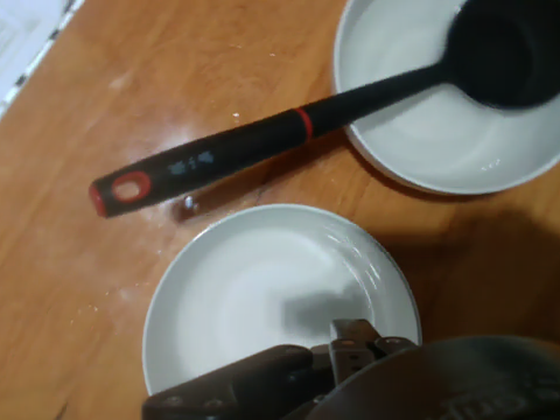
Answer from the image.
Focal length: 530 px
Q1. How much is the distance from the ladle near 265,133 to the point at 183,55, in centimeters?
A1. 16.2

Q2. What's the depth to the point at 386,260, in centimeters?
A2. 35.0

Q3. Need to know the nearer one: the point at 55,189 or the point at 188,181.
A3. point at 188,181

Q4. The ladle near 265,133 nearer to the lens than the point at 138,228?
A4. Yes.

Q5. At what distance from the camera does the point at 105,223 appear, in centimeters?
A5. 41.8

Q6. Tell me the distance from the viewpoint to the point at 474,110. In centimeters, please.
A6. 41.8

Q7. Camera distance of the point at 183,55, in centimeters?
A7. 42.3

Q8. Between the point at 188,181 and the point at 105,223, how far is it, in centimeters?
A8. 16.6

